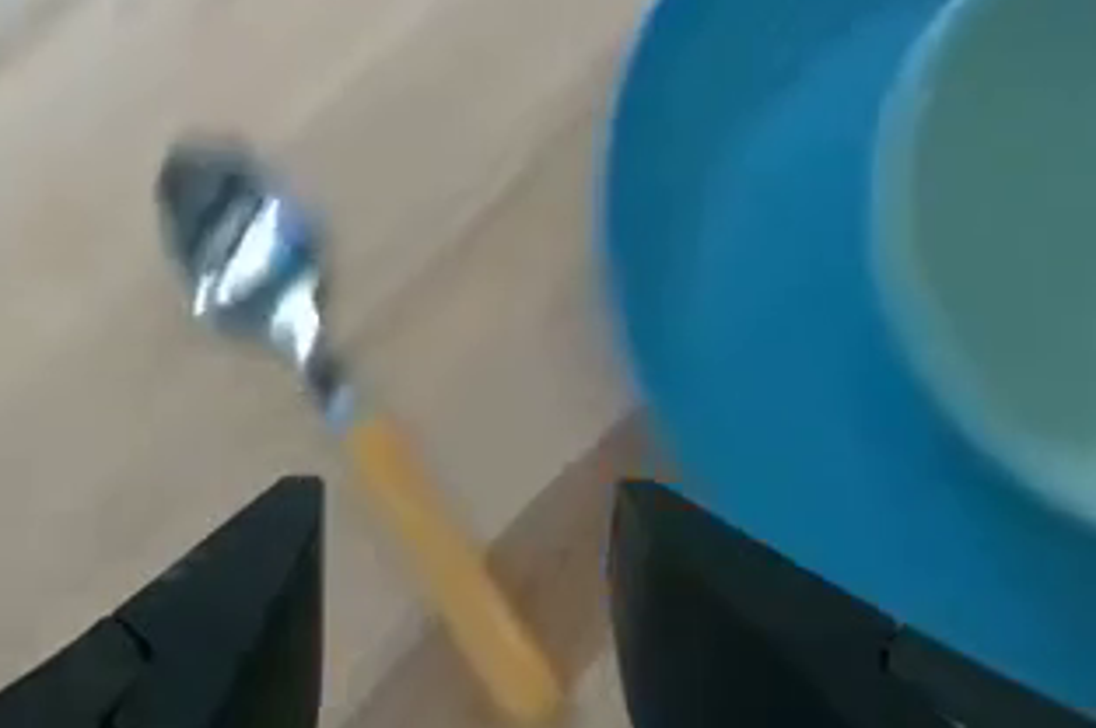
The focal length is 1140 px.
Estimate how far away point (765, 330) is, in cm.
30.7
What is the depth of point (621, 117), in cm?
30.0
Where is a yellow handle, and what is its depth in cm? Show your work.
Location: (495, 642)
Opposite edges: (358, 418), (546, 722)
Size in pixels = √((546 - 358)² + (722 - 418)²) = 357 px
Real size ≈ 9.7 cm
Depth = focal length × real size / size in pixels = 1140 × 9.7 / 357 = 31.0 cm
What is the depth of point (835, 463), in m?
0.293
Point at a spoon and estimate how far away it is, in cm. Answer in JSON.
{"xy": [239, 229], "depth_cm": 35.0}
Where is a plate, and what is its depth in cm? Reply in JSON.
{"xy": [821, 453], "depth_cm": 29.4}
